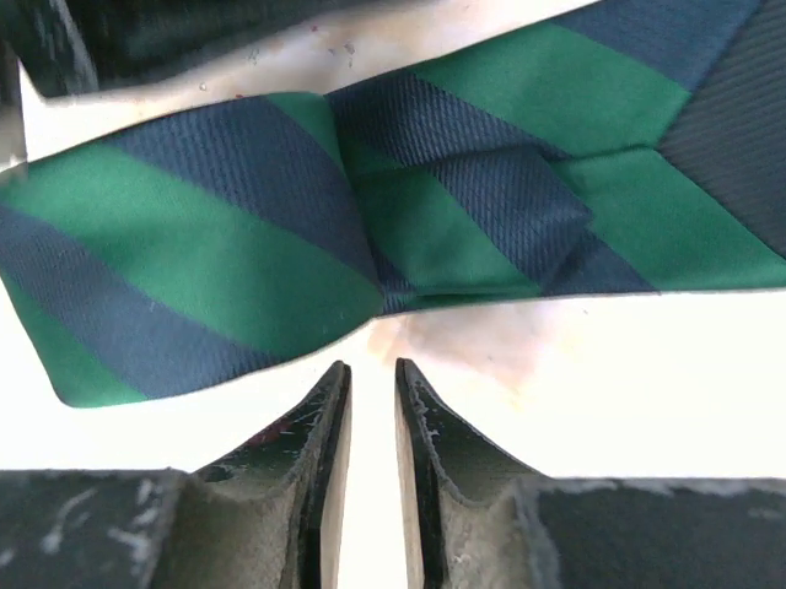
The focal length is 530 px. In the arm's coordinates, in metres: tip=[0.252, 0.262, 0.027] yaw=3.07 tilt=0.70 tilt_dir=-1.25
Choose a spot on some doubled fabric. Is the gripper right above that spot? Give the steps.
Doubled fabric: pixel (652, 146)
Going straight down, the gripper lands at: (385, 357)
Error right in the picture ≈ 0.065 m
Error up in the picture ≈ 0.061 m
Picture right, in the arm's axes = (cos(yaw), sin(yaw)) = (cos(3.07), sin(3.07)) = (-0.997, 0.072)
Picture up, in the arm's axes = (-sin(yaw), cos(yaw)) = (-0.072, -0.997)
Move = error right × picture right + error up × picture up = 0.065 × (-0.997, 0.072) + 0.061 × (-0.072, -0.997) = (-0.069, -0.056) m
New position = tip + move = (0.252, 0.262) + (-0.069, -0.056) = (0.183, 0.206) m
Length of the move = √((-0.069)² + (-0.056)²) = 0.089 m
Lined up (within 0.02 m)? 0.089 ≥ 0.02, so no
